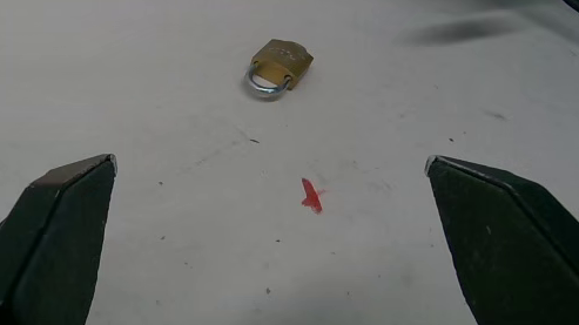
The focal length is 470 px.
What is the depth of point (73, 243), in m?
0.077
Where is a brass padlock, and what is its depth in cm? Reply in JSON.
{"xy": [282, 63], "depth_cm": 21.2}
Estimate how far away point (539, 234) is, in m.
0.068
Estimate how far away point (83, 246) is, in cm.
8.2
